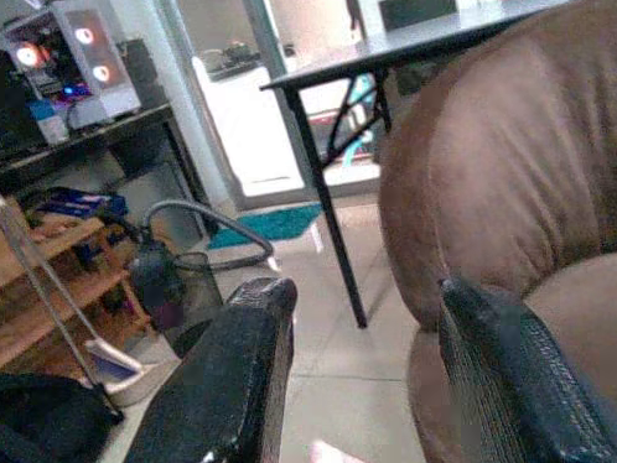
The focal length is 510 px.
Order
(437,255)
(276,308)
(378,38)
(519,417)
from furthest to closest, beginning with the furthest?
(378,38)
(437,255)
(276,308)
(519,417)

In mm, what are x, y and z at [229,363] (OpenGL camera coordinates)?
(-10, -18, -67)

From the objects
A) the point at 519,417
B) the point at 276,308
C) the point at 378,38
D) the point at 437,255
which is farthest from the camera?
the point at 378,38

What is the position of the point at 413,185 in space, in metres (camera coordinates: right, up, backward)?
(0.133, 0.058, -0.633)

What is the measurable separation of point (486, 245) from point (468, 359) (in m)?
0.591

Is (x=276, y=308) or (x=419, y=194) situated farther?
(x=419, y=194)

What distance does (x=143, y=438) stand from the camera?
0.198 feet

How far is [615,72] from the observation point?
2.215 feet

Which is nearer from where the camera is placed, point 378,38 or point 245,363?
point 245,363

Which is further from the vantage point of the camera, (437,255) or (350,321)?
(350,321)

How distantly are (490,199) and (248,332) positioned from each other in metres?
0.626

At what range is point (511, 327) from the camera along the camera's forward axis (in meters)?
0.073

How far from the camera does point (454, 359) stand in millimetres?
93

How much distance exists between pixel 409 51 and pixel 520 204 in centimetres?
43.6

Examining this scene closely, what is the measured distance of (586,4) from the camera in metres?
0.720

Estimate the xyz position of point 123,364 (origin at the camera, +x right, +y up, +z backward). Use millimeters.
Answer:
(-504, -366, -1378)

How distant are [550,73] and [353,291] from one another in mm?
797

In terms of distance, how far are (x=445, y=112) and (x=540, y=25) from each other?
223mm

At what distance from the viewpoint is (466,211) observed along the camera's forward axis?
628 mm

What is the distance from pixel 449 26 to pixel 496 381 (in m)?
1.126

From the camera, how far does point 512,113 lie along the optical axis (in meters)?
0.684

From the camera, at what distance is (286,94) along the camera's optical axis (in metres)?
1.139

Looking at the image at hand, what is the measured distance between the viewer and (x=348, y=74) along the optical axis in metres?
1.043
